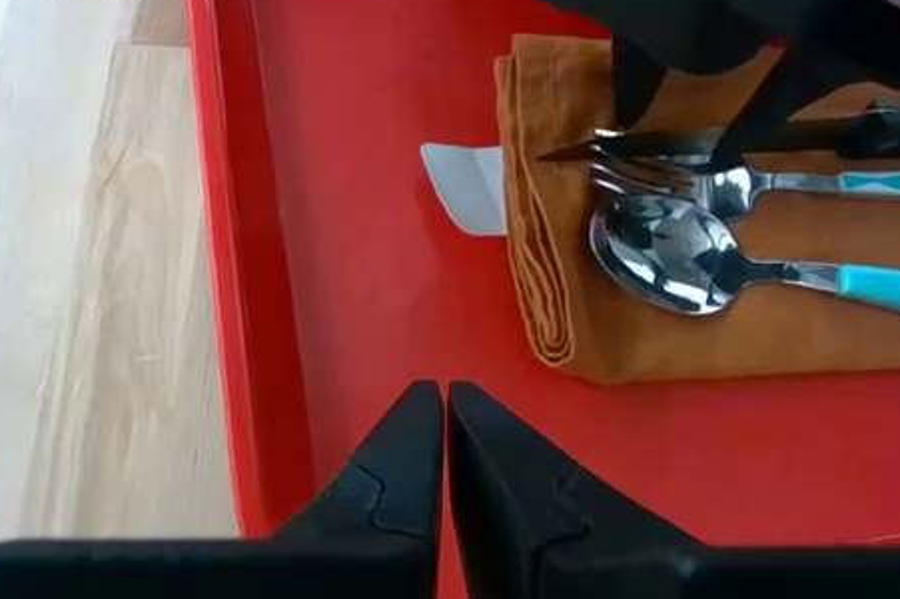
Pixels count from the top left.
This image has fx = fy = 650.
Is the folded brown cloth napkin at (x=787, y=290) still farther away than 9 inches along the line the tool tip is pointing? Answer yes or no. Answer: no
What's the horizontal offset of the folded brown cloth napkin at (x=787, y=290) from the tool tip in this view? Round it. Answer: The off-center distance of the folded brown cloth napkin at (x=787, y=290) from the gripper centerline is 5 inches right.
